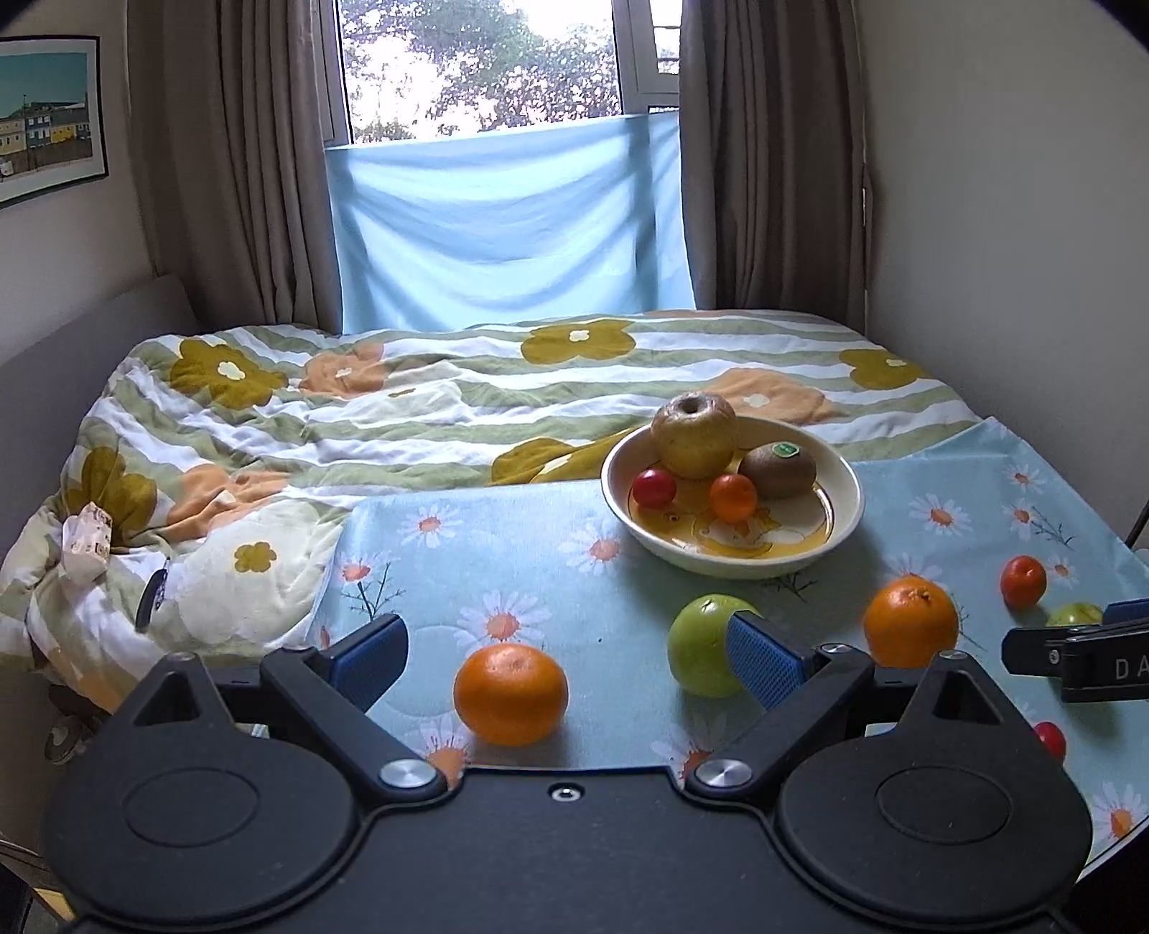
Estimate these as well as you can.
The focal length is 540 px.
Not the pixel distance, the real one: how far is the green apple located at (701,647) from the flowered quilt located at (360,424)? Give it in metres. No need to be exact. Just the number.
0.91

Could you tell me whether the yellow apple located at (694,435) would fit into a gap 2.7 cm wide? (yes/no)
No.

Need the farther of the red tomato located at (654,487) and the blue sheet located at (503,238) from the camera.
blue sheet

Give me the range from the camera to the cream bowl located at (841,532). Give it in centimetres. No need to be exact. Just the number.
32

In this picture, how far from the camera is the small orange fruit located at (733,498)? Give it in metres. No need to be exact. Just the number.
0.36

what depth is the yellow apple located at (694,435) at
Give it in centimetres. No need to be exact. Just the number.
39

